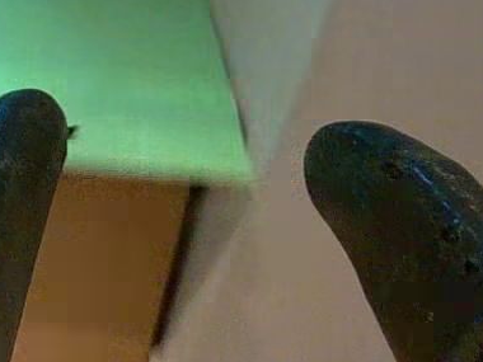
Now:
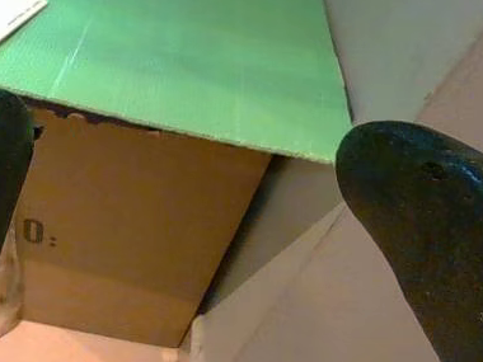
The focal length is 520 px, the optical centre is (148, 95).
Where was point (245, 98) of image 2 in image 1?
[151, 132]
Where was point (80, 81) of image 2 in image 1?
hidden
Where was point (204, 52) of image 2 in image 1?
[112, 96]
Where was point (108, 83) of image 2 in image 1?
hidden
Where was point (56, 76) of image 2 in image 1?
out of view
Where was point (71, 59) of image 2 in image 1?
out of view
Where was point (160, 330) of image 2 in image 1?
out of view
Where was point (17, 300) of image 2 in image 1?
out of view
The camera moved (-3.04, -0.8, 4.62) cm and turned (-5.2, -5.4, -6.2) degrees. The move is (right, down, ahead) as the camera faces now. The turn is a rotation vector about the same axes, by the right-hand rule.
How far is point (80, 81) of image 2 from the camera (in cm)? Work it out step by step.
Same point in image 1: hidden, so can't triangulate
Depth by eye ≈ 36.3 cm
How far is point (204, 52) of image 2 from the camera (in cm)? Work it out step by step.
Same point in image 1: (112, 96)
Lens distortion: small
Corrected for the turn = (112, 96) rotated by (5.2, 5.4, 6.2) degrees = (164, 48)
Disparity in x = 164 − 204 = -40 px
Pixels from centre = 164 − 148 = 16 px
Depth = (focal length × move right − pixels from centre × move ahead) / disparity = (520 × (-3.04) − 16 × 4.62) / (-40) = (-1580.8 − 73.92) / (-40) = -1654.72 / (-40) = 41.4 cm
